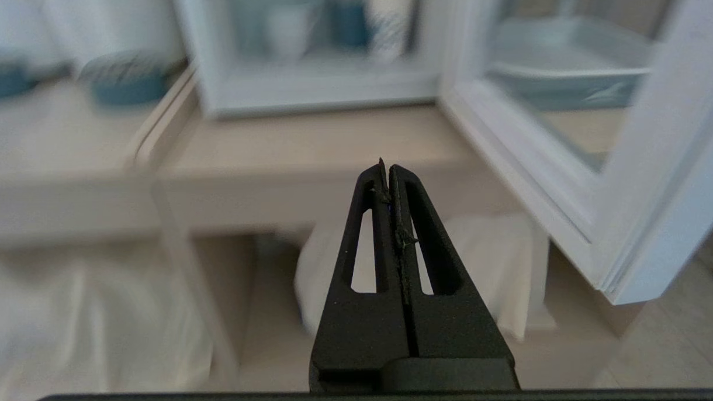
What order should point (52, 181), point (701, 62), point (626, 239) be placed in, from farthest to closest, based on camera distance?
point (52, 181) > point (626, 239) > point (701, 62)

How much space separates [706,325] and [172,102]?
68.02 inches

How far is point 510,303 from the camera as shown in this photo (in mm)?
780

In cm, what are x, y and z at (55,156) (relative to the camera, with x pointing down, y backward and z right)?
(-5.5, -47.5, -38.0)

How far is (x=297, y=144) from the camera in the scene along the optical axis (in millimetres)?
501

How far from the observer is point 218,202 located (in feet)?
1.62

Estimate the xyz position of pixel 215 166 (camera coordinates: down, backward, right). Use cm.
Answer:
(-4.1, -46.1, -17.1)

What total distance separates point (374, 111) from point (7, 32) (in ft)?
2.11

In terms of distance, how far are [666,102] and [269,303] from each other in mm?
823

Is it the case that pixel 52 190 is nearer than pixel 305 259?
Yes

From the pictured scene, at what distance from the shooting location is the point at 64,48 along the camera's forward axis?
693 millimetres

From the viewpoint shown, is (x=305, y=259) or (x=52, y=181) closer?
(x=52, y=181)

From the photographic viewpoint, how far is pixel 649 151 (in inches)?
8.77

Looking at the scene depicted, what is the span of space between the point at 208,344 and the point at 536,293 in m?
0.69

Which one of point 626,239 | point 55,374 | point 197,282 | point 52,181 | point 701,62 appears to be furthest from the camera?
point 55,374

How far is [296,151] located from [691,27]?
0.39 meters

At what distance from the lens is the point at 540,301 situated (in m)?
0.84

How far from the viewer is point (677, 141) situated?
206mm

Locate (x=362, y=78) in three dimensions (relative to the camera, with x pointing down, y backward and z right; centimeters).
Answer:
(-17.9, -55.2, 0.9)

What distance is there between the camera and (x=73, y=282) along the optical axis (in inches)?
27.45

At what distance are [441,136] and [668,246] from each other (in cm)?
31.1

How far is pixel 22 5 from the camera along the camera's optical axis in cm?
63.2

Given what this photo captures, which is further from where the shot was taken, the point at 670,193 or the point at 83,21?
the point at 83,21
